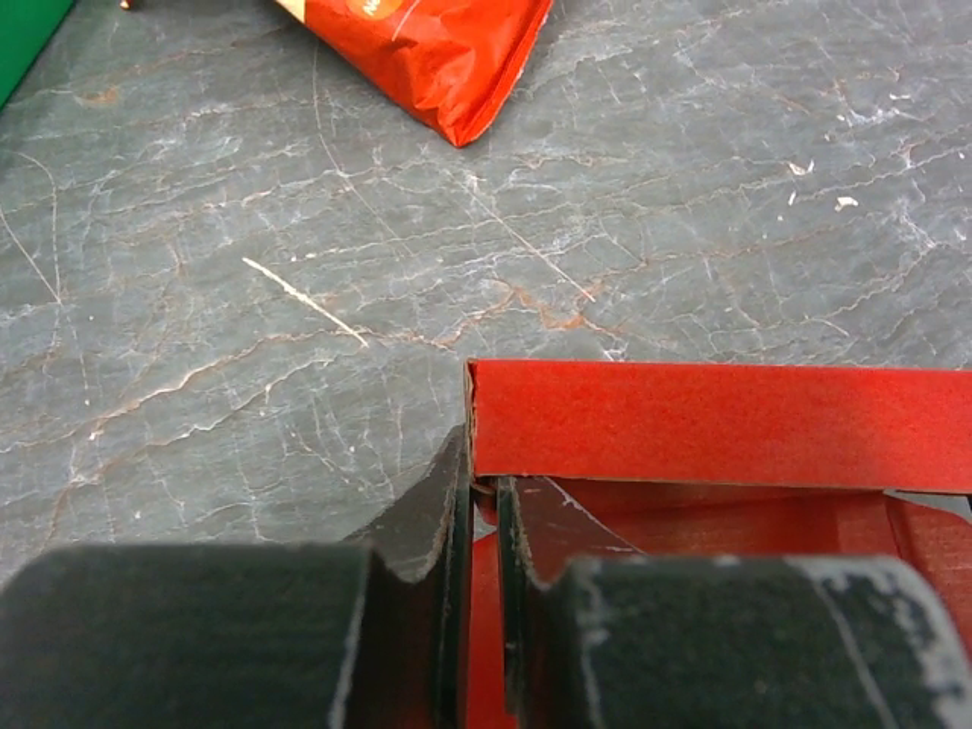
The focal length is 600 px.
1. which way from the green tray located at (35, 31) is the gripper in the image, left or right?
right
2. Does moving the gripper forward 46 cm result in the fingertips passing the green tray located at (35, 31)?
yes
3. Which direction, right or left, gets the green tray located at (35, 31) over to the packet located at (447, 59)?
right
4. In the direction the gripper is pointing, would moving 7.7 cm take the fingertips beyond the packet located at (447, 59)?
no
